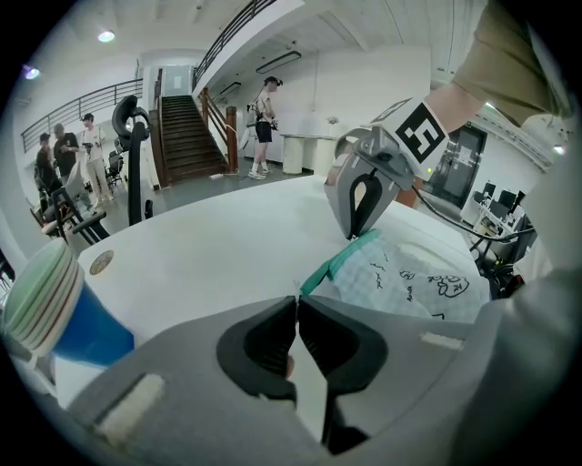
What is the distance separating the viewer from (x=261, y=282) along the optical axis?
139mm

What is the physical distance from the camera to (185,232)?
0.192 meters

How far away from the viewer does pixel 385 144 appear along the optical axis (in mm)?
116

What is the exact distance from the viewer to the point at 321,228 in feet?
0.766

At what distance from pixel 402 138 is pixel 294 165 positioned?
2678 millimetres

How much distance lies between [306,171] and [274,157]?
42.65 inches

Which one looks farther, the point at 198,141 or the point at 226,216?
the point at 198,141

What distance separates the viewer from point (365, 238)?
18.0 cm

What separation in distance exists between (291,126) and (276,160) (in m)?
0.957

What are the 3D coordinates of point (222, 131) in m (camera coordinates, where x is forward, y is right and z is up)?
(2.524, -1.620, 2.221)

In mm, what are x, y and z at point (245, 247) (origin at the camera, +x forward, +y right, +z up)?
(180, -65, -25)

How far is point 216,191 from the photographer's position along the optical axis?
170.0cm

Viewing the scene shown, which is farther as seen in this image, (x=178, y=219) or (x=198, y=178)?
(x=198, y=178)

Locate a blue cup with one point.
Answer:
(55, 309)

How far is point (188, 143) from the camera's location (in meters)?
2.372

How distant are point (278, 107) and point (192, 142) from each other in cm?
216.3

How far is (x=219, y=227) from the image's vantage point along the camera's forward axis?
0.212 metres

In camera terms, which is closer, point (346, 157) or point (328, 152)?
point (346, 157)
